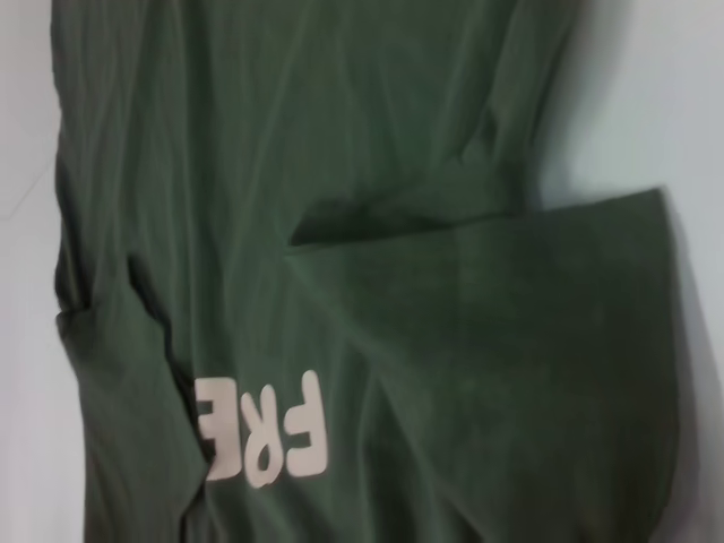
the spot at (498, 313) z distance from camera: 21.0 centimetres
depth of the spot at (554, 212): 21.6 centimetres
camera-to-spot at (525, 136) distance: 22.3 centimetres
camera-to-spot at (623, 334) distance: 19.7 centimetres
